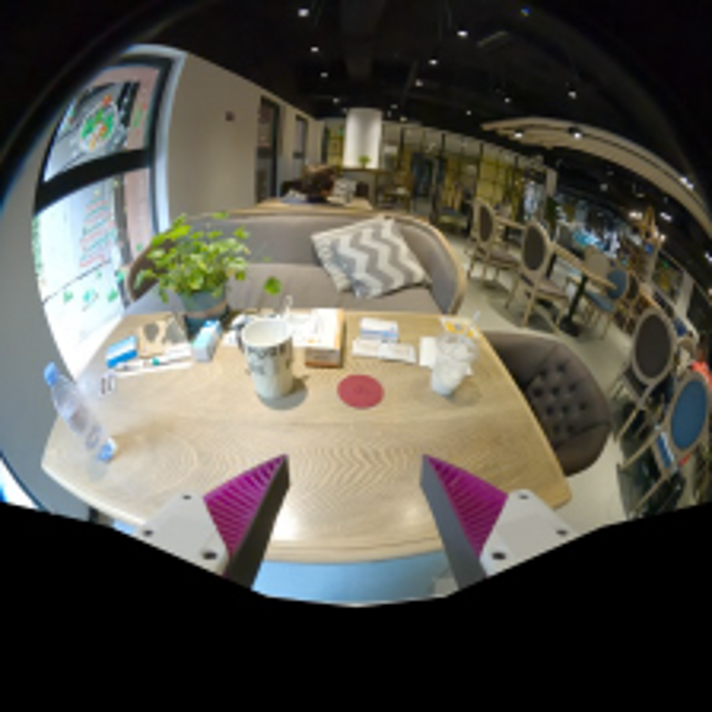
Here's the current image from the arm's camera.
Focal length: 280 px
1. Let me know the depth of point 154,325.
The camera is 58.6 cm from point 154,325.
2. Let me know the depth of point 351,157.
The camera is 413.0 cm from point 351,157.
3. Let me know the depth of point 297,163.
The camera is 444.7 cm from point 297,163.
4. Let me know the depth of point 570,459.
The camera is 51.6 cm from point 570,459.
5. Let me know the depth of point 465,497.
The camera is 9.9 cm from point 465,497.
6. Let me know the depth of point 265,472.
The camera is 12.3 cm from point 265,472.
